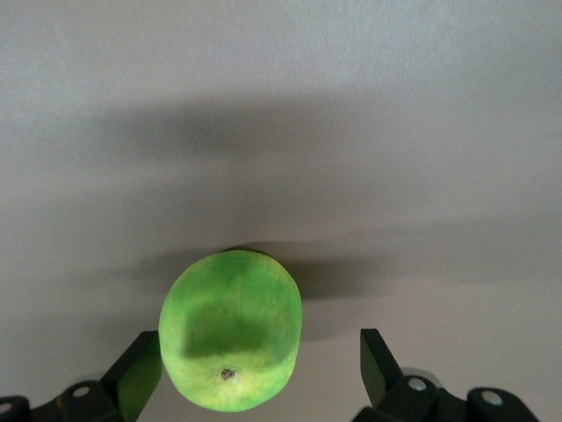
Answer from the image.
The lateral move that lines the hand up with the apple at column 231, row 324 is 14 millimeters left.
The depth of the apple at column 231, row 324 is 161 millimeters.
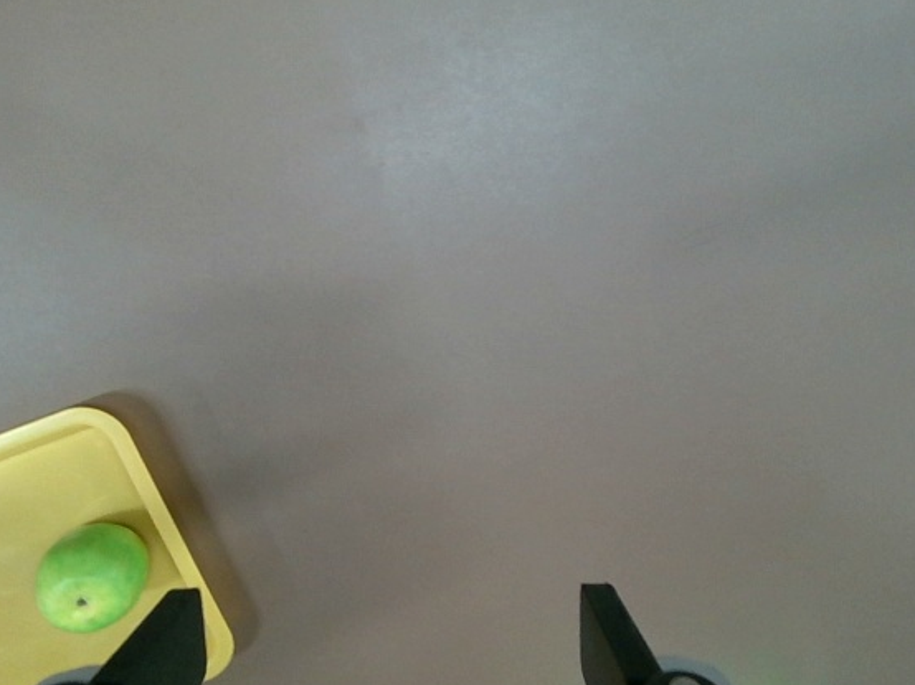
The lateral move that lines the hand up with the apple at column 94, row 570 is 243 millimeters left.
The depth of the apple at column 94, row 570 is 478 millimeters.
